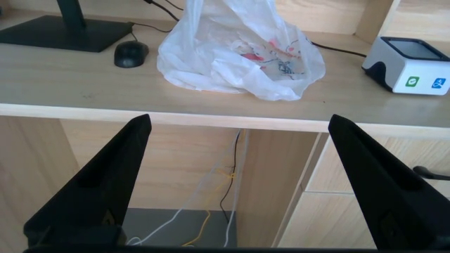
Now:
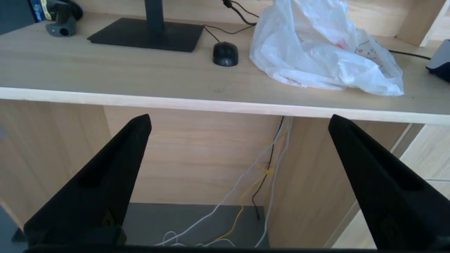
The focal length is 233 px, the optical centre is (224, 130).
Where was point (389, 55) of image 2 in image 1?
[318, 53]
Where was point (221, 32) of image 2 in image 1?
[151, 30]
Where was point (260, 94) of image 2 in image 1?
[138, 99]
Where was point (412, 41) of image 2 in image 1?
[367, 39]
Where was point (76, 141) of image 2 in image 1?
[13, 145]
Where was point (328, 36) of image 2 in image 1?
[260, 34]
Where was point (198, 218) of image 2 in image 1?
[165, 223]
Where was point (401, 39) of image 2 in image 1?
[359, 37]
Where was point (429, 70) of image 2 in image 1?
[365, 71]
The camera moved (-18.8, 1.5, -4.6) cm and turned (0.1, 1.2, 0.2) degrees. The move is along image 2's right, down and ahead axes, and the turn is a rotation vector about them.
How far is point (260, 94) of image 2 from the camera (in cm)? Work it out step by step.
Same point in image 1: (138, 99)
Lens distortion: small
Without the rotation = (138, 99) rotated by (-0.1, -1.2, -0.2) degrees = (132, 99)
Disparity in x = 132 − 260 = -128 px
Pixels from centre = 132 − 224 = -92 px
Depth = (focal length × move right − pixels from centre × move ahead) ÷ disparity = (233 × (-18.8) − (-92) × (-4.6)) ÷ (-128) = (-4380.4 − 423.2) ÷ (-128) = -4803.6 ÷ (-128) = 37.5 cm
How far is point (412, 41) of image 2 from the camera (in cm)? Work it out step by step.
Same point in image 1: (367, 39)
Lens distortion: small
Without the rotation = (367, 39) rotated by (-0.1, -1.2, -0.2) degrees = (360, 40)
Disparity in x = 360 − 412 = -52 px
Pixels from centre = 360 − 224 = 136 px
Depth = (focal length × move right − pixels from centre × move ahead) ÷ disparity = (233 × (-18.8) − 136 × (-4.6)) ÷ (-52) = (-4380.4 − (-625.6)) ÷ (-52) = -3754.8 ÷ (-52) = 72.2 cm
